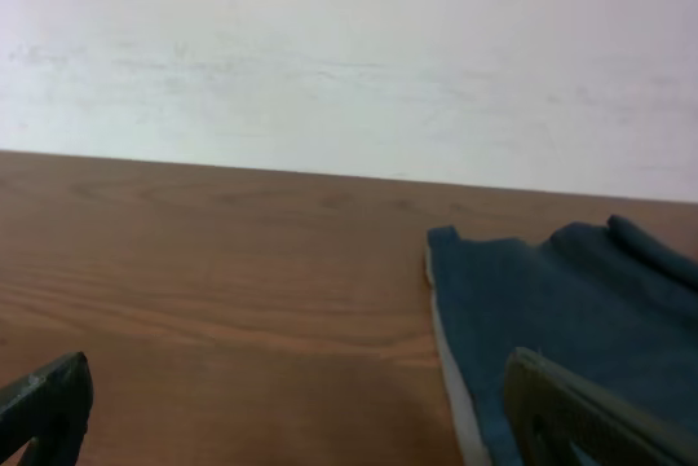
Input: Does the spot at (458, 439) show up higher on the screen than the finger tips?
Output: no
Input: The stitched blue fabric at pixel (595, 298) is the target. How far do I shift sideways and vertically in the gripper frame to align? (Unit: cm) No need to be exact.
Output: 26 centimeters right, then 13 centimeters down
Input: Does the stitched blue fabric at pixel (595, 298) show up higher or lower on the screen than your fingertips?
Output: higher
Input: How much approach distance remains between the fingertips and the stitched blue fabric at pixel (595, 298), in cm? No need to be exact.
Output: 23 centimeters
